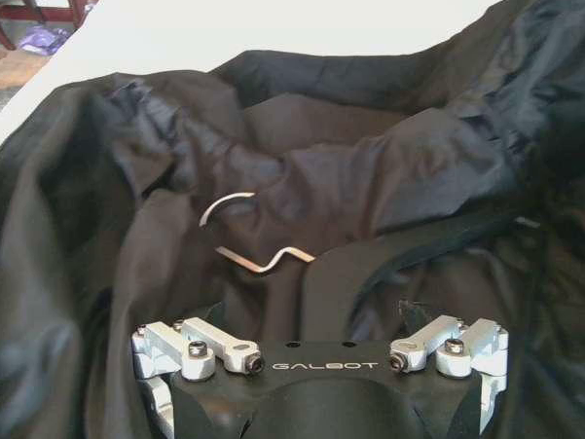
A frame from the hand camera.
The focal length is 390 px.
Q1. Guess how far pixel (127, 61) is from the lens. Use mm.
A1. About 573 millimeters from the camera.

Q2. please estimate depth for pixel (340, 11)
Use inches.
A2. It's roughly 39.9 inches from the lens.

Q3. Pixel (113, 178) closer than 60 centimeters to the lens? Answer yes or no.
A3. Yes.

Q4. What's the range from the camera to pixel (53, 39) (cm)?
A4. Roughly 235.9 centimeters from the viewpoint.

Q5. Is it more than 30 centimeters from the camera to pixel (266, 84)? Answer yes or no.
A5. Yes.

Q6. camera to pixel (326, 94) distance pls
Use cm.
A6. That's 47.4 centimeters.

